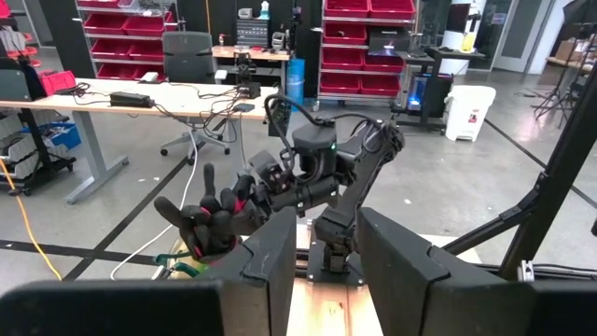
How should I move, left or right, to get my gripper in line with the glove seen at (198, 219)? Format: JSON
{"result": "left"}
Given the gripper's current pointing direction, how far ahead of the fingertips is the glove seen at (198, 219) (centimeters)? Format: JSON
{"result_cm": 26.0}
